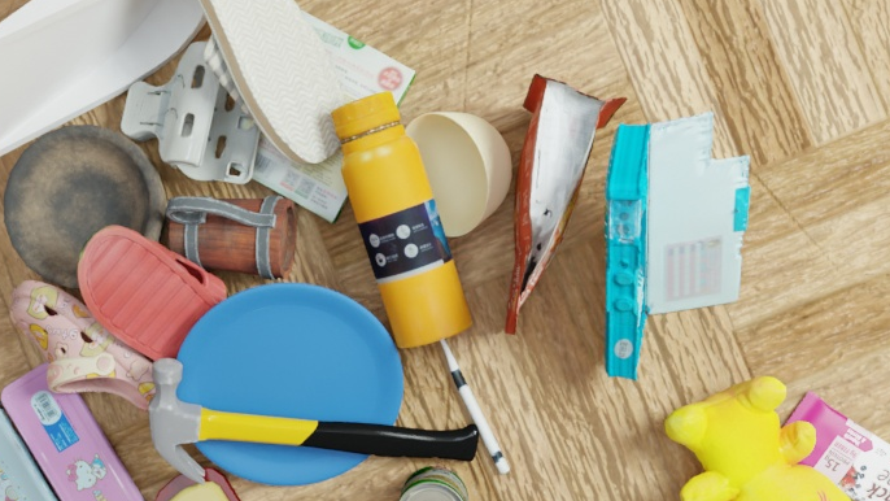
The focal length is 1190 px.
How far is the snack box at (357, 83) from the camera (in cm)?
118.0
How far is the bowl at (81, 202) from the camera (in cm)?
119.7
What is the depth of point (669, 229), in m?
1.018
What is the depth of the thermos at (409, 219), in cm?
112.6
